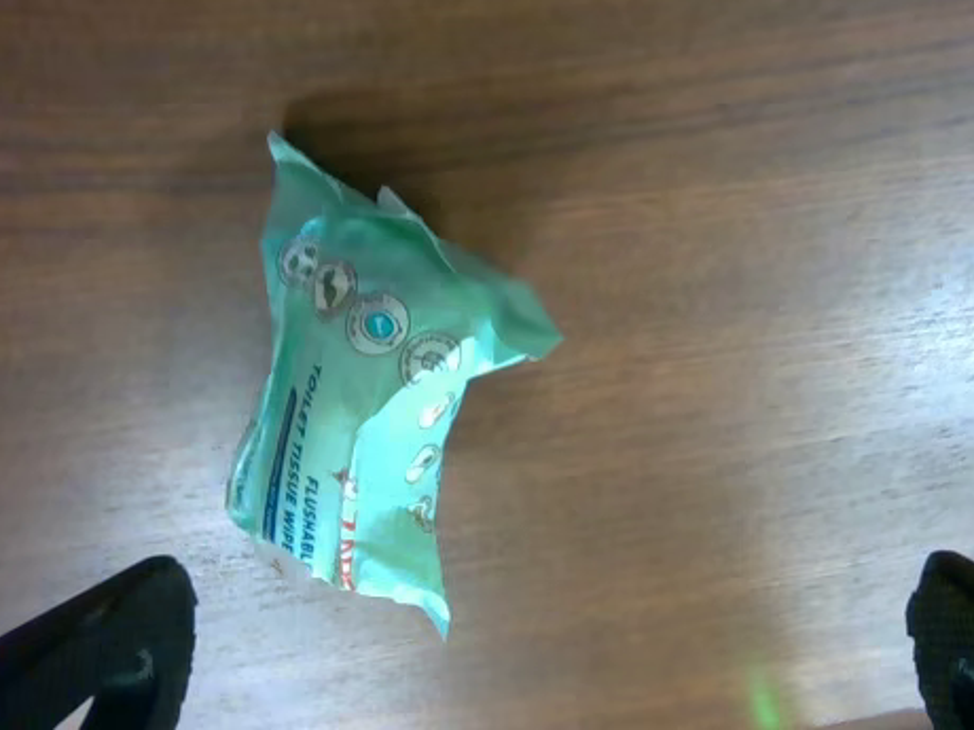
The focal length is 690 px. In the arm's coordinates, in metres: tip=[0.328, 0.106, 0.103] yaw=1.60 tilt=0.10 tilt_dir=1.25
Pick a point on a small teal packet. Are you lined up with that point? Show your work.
Small teal packet: pixel (399, 318)
Spot straight below the gripper: (536, 280)
Gap right in the picture ≈ -0.031 m
Gap up in the picture ≈ 0.011 m (measured parallel to the ground, though from here the point appears below the landing spot)
Picture right, in the arm's axes = (cos(yaw), sin(yaw)) = (cos(1.60), sin(1.60)) = (-0.029, 1.000)
Picture up, in the arm's axes = (-sin(yaw), cos(yaw)) = (-1.000, -0.029)
Move = gap right · picture right + gap up · picture up = -0.031 · (-0.029, 1.000) + 0.011 · (-1.000, -0.029) = (-0.010, -0.031) m
New position = tip + move = (0.328, 0.106) + (-0.010, -0.031) = (0.318, 0.075) m
Length of the move = √((-0.010)² + (-0.031)²) = 0.033 m
Lined up (within 0.02 m)? 0.033 ≥ 0.02, so no
